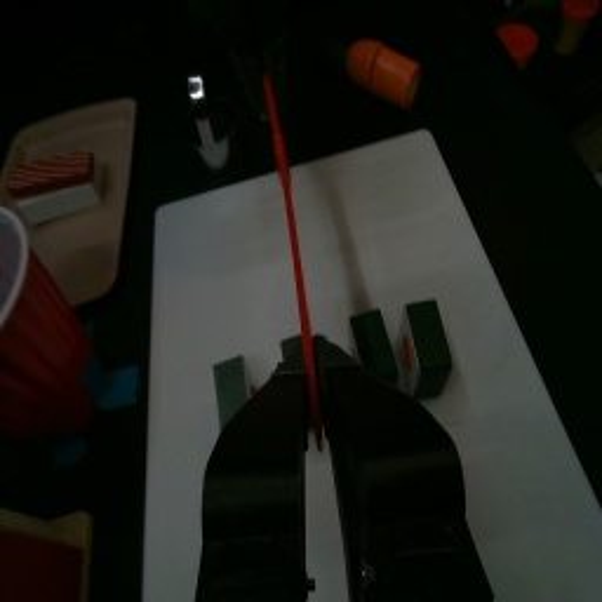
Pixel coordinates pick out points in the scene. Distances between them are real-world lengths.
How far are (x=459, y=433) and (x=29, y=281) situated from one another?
0.272 meters

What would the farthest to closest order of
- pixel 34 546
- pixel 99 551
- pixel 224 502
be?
pixel 99 551
pixel 34 546
pixel 224 502

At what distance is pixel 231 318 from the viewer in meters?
0.294

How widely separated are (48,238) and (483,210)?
1.307 feet

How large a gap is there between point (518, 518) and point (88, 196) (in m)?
0.402

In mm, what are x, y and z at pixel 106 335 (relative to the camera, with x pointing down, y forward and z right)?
(19, 304, -162)

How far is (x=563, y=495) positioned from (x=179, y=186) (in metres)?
0.353

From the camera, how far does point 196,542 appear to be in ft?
0.777

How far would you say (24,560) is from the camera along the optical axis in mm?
192

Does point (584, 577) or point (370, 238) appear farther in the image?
point (370, 238)

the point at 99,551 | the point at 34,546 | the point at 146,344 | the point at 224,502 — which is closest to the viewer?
the point at 224,502

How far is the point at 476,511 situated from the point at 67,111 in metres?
0.505

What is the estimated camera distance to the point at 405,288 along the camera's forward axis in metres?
0.286

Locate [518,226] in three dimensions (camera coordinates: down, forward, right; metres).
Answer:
(-0.047, 0.295, 0.175)

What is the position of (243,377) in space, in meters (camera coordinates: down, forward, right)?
(0.035, 0.232, -0.037)

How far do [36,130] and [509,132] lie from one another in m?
0.497

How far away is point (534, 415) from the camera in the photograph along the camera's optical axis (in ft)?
0.789

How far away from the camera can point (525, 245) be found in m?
0.288

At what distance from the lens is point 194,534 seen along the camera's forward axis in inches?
9.39

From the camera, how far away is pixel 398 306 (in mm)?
281

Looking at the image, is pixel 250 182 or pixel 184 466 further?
pixel 250 182

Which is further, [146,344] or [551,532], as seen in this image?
[146,344]

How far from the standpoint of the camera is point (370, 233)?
308mm
